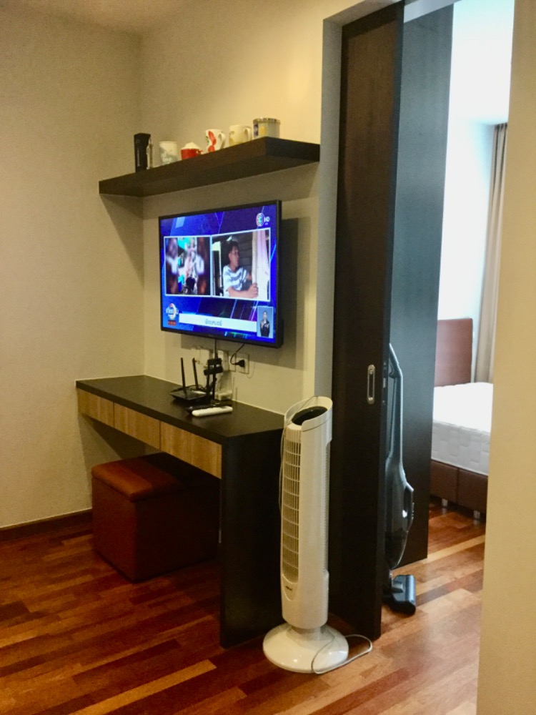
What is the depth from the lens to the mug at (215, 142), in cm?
261.0
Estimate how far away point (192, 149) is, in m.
2.763
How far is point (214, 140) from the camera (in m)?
2.570
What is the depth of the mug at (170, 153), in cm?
292.9
